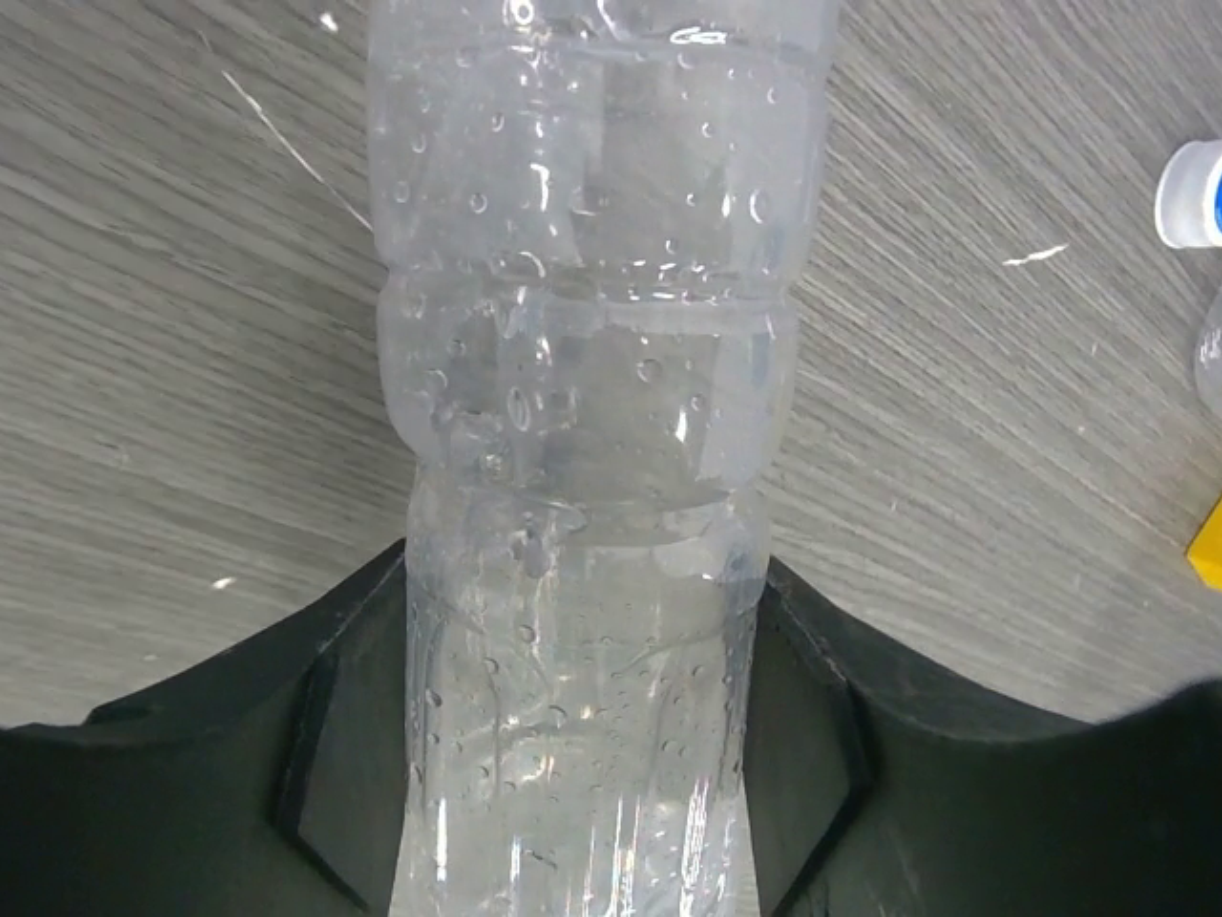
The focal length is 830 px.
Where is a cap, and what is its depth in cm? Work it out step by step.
Location: (1215, 176)
Opposite edges: (1212, 142), (1212, 245)
Span in pixels = 245 - 142 = 103 px
Actual span ≈ 2.9 cm
Distance = focal length × actual span / span in pixels = 830 × 2.9 / 103 = 23.4 cm
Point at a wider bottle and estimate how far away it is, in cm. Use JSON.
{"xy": [596, 128], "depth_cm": 9.6}
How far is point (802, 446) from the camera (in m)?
0.207
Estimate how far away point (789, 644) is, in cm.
10.0
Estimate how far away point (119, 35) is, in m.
0.128
